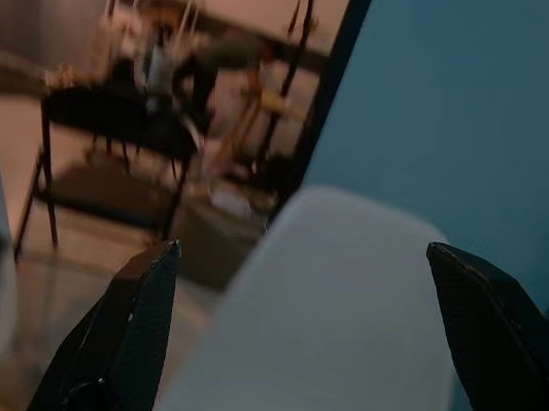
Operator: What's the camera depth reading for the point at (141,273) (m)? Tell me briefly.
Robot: Close to 0.089 m.
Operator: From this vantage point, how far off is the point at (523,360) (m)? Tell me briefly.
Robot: Looks like 0.072 m.
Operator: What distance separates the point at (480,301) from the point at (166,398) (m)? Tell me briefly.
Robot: Roughly 0.558 m in a straight line.
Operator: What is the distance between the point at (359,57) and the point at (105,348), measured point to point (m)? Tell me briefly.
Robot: Somewhere around 0.596 m.
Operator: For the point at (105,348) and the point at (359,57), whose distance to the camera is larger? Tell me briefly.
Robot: The point at (359,57), I'd say.
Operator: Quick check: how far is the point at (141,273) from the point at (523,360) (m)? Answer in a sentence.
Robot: That's roughly 0.074 m.
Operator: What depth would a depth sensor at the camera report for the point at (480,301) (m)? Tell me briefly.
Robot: Around 0.085 m.
